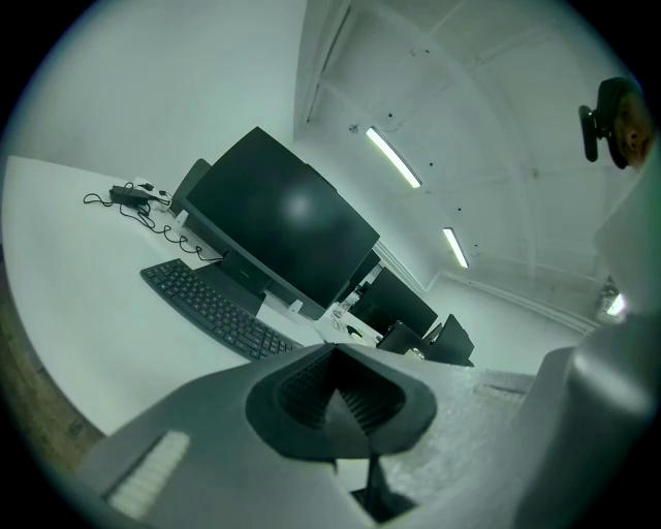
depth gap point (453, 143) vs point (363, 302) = 0.54m
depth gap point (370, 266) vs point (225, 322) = 0.60m
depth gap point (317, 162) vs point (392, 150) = 1.02m
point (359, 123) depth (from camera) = 2.18m
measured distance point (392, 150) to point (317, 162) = 1.61m
